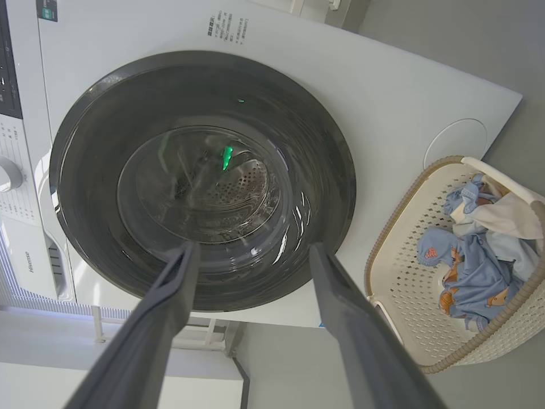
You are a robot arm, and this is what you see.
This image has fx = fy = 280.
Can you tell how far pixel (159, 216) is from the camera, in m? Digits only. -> 0.495
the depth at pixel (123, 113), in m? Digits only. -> 0.333
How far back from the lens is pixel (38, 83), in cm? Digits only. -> 31.8
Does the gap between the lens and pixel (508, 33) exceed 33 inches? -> No
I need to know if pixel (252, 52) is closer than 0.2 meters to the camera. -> No
